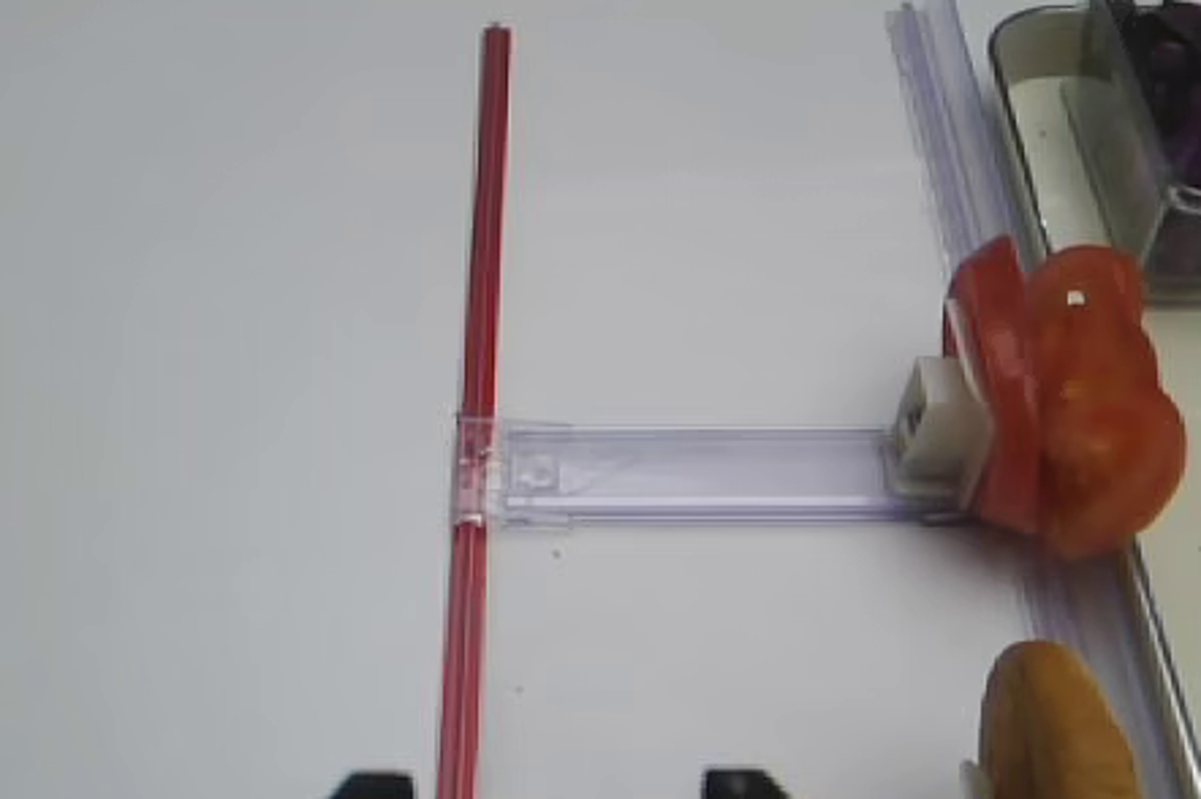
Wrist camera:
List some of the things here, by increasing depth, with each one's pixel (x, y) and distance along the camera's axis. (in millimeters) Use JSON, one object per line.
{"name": "red tomato", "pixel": [1088, 449], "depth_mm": 359}
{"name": "clear plastic rail", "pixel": [514, 474], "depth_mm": 412}

